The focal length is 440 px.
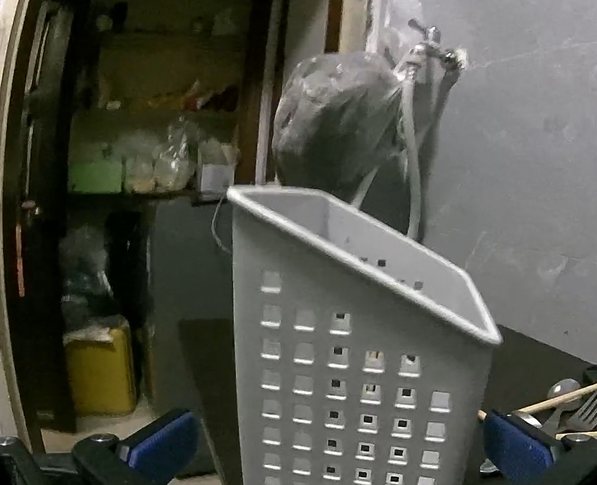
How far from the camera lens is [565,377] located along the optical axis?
434mm

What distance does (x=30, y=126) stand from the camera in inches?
51.84

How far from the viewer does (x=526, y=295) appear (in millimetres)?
613

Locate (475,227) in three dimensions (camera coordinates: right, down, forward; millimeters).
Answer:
(306, -32, 732)

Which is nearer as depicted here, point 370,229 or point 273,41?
point 370,229

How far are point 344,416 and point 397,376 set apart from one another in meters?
0.021

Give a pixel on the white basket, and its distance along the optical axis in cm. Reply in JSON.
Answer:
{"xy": [365, 400], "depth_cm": 12.1}

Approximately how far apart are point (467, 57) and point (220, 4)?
162.4 centimetres

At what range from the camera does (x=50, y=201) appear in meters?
1.371

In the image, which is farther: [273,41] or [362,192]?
[273,41]

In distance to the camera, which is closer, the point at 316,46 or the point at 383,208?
the point at 383,208

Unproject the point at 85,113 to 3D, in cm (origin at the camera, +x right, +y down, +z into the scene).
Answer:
(-97.5, -61.2, 180.7)

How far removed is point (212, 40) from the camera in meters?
1.960

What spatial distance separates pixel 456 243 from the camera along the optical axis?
0.778 meters

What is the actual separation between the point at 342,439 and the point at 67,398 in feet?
5.456

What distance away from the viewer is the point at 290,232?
119mm

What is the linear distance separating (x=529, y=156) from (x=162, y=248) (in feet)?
3.019

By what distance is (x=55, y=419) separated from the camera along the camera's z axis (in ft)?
4.615
